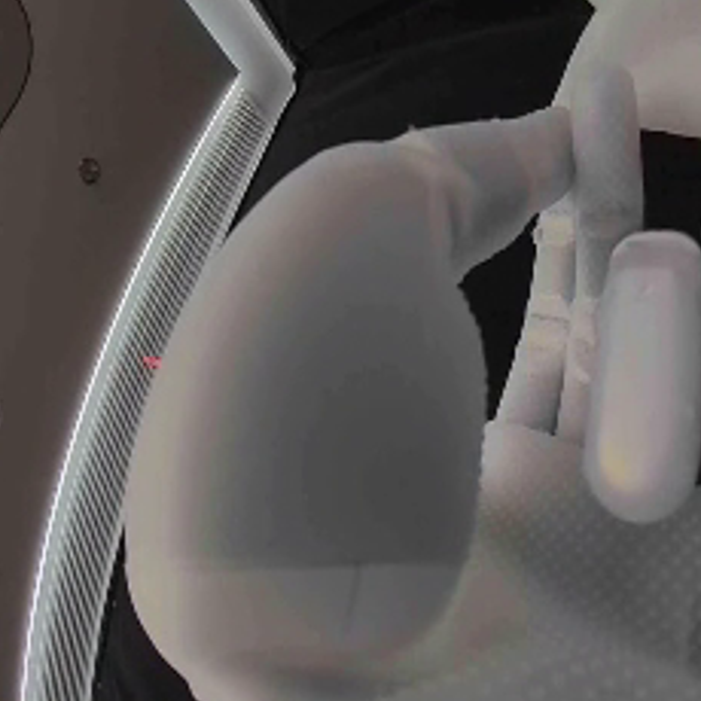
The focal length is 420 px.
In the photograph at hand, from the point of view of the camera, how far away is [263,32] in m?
1.385

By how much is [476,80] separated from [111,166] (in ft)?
3.430

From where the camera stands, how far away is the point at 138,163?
3.778ft

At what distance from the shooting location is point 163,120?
46.67 inches

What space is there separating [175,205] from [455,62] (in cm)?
91.8

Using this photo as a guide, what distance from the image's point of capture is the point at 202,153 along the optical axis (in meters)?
1.293

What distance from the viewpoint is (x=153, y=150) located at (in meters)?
1.180

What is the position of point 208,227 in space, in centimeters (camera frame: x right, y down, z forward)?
(-47.9, -30.5, 133.8)

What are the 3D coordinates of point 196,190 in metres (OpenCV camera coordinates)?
(-0.518, -0.389, 1.294)

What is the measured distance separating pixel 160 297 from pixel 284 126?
0.646 meters

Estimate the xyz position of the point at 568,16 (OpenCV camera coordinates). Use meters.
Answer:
(0.485, -0.620, 0.725)

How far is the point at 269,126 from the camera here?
1.460 m

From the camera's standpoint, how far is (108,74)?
40.89 inches

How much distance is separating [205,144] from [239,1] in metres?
0.468

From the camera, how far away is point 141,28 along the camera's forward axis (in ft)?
3.548

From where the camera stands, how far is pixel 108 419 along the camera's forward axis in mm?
1151
